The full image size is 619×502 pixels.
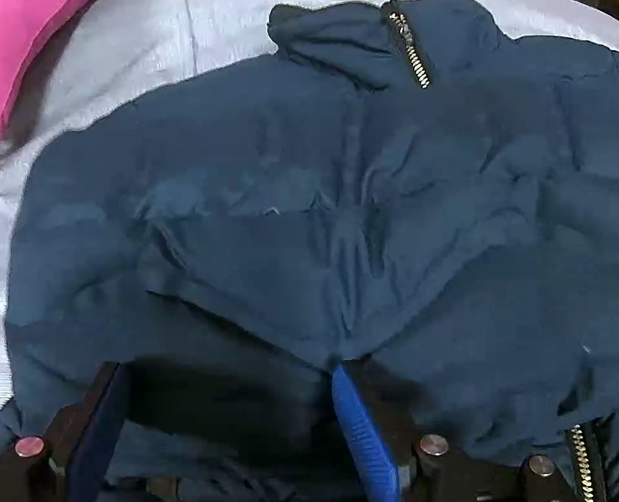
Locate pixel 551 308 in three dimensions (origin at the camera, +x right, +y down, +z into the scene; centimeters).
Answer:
(7.3, 1.5, 10.1)

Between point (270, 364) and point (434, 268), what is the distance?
55 millimetres

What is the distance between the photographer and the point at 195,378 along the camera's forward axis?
11.1 cm

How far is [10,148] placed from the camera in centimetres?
30.6

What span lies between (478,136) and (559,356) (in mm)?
80

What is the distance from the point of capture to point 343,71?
0.735 ft

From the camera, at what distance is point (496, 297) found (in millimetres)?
106

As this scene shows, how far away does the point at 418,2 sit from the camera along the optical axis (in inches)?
9.25

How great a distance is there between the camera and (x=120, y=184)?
15.3 centimetres

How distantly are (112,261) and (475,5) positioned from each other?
31.2cm

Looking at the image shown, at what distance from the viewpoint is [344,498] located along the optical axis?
0.345 ft

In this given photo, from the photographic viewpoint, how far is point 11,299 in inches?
5.12

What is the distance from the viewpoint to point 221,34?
34.0cm

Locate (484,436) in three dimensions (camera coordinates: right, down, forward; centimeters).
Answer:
(5.6, 5.4, 10.1)

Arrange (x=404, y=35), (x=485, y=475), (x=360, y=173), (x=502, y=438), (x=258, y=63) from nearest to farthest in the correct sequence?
(x=485, y=475) → (x=502, y=438) → (x=360, y=173) → (x=404, y=35) → (x=258, y=63)

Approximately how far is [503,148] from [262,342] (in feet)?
0.348

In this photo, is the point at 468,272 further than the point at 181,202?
No

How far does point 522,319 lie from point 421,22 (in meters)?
0.202

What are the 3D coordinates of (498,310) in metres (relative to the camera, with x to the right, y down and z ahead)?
(0.056, 0.016, 0.105)

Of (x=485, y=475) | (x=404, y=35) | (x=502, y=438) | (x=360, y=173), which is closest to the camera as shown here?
(x=485, y=475)

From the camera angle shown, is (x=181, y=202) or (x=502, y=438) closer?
(x=502, y=438)

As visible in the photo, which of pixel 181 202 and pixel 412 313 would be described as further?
pixel 181 202

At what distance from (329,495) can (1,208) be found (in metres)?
0.278
